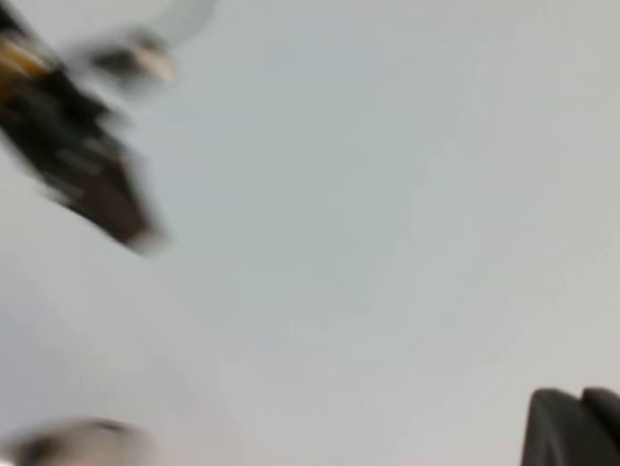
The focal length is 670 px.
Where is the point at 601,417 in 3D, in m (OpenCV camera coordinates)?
(0.044, 0.028, 0.101)

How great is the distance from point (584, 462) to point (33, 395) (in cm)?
79.6

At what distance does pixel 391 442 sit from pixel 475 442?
7.6 cm

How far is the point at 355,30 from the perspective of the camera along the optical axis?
0.727 meters

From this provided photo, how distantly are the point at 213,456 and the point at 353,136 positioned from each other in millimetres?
358

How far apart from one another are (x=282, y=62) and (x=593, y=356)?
0.434 metres

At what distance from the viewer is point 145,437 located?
71.5 centimetres

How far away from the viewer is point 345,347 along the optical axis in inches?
25.65

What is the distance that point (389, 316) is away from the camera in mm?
644

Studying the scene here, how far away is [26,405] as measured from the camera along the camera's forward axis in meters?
0.784

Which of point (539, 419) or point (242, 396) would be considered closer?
point (539, 419)

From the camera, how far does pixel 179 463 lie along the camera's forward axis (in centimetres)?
69.0

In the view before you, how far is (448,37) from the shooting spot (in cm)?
69.4

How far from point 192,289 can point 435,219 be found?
0.276m

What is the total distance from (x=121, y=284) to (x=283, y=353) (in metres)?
0.224

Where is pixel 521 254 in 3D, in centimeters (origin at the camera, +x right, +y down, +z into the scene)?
(19.3, 2.0, 62.0)

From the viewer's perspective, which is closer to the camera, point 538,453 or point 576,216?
point 538,453

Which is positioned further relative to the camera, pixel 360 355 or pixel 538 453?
pixel 360 355

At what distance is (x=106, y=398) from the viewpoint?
0.749 meters

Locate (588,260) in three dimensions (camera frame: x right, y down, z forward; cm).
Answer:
(24.7, 2.4, 60.3)

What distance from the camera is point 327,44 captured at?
73.6cm
